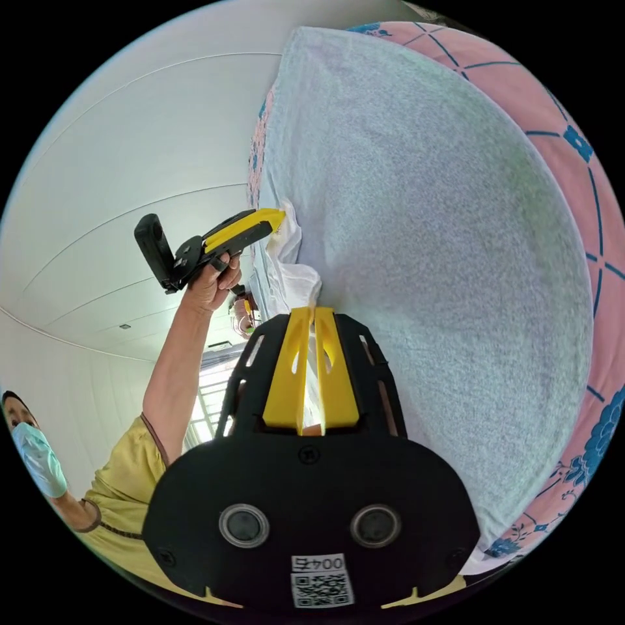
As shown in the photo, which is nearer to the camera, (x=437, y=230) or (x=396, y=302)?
(x=437, y=230)

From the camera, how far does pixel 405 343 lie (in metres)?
0.117

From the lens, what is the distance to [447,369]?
8.8cm

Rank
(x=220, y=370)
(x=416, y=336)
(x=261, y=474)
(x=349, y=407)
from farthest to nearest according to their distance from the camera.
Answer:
(x=220, y=370) → (x=416, y=336) → (x=349, y=407) → (x=261, y=474)

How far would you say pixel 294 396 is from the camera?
0.222 ft

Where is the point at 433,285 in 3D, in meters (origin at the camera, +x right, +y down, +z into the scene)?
(0.066, -0.017, 0.086)

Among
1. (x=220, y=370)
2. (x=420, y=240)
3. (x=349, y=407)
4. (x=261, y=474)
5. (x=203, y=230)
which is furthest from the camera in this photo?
(x=220, y=370)

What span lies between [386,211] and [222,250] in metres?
0.194

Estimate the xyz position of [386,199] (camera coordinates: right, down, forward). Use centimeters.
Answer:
(4.6, -7.5, 9.6)

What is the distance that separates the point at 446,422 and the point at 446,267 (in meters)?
0.098

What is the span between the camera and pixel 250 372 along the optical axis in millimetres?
75

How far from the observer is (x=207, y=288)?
0.228 meters

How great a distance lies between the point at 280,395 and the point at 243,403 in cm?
1.5

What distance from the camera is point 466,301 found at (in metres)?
0.070

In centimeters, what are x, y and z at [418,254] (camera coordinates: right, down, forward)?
(5.9, -3.6, 9.0)

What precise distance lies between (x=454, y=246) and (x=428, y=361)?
7.0cm

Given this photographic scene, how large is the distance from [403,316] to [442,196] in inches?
2.98

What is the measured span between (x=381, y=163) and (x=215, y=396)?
387.1cm

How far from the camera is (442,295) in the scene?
83mm

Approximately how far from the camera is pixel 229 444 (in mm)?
45

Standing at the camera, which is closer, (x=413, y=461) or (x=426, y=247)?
(x=413, y=461)

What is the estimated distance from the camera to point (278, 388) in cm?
7.0

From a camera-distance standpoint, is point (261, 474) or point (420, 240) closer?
point (261, 474)
